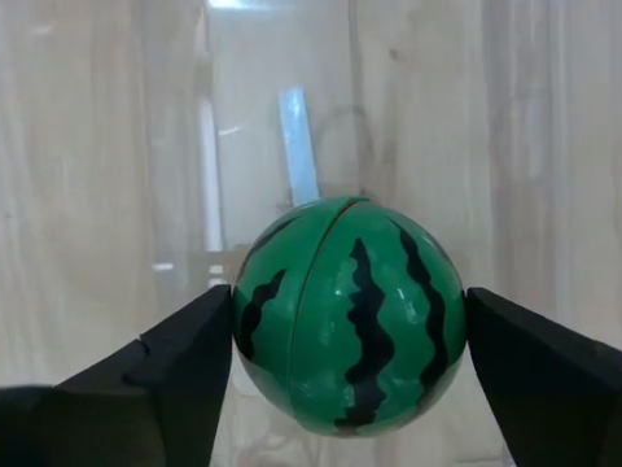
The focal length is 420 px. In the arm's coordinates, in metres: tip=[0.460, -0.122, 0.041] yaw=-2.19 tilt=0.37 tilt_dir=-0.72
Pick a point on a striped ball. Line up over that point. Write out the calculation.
Striped ball: pixel (349, 311)
Where the gripper would land: (359, 310)
Error right in the image ~ -0.005 m
Error up in the image ~ 0.004 m
Image right, in the arm's axes = (cos(yaw), sin(yaw)) = (cos(-2.19), sin(-2.19)) = (-0.580, -0.814)
Image up, in the arm's axes = (-sin(yaw), cos(yaw)) = (0.814, -0.580)
Move = error right * image right + error up * image up = -0.005 * (-0.580, -0.814) + 0.004 * (0.814, -0.580) = (0.006, 0.002) m
New position = tip + move = (0.460, -0.122) + (0.006, 0.002) = (0.466, -0.120) m
Distance to move = sqrt(0.006**2 + 0.002**2) = 0.006 m
Lined up to begin with (within 0.02 m)? 0.006 < 0.02, so yes
